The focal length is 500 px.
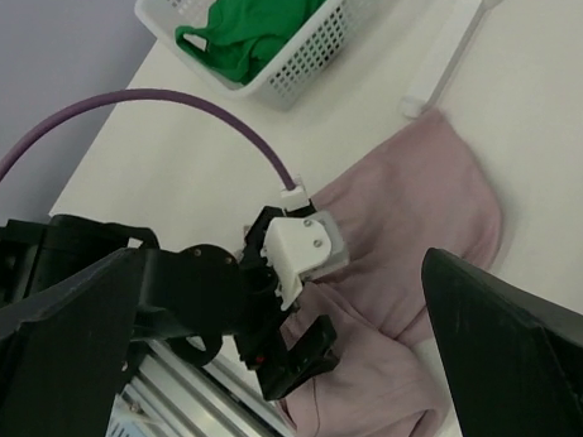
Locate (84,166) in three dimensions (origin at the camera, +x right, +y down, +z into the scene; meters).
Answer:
(-0.354, -0.090, 0.834)

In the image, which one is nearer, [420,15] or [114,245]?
[114,245]

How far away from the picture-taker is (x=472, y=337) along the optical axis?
112mm

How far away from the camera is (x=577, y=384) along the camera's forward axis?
0.07 metres

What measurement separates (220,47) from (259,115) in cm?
10.4

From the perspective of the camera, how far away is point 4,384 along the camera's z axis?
0.253ft

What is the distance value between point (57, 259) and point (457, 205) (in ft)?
1.19

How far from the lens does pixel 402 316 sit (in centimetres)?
47.1

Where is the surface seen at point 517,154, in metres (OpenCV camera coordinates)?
(0.221, -0.063, 0.482)

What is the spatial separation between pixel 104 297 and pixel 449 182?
1.448ft

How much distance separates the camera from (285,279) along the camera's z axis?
385 millimetres

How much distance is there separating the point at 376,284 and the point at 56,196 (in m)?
0.65

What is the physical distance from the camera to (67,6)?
2.551 ft

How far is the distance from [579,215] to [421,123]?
0.18m

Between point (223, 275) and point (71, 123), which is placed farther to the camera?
point (71, 123)

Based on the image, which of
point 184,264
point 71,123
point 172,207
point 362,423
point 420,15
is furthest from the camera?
point 71,123

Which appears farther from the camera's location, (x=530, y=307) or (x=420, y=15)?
(x=420, y=15)

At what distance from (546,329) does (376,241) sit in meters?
0.44

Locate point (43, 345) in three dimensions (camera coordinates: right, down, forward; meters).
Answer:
(-0.045, 0.023, 0.089)

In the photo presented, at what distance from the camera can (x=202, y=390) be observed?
22.29 inches

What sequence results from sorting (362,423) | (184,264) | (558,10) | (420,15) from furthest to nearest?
(420,15), (558,10), (362,423), (184,264)

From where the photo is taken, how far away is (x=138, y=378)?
61.8 centimetres

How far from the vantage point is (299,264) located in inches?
14.44
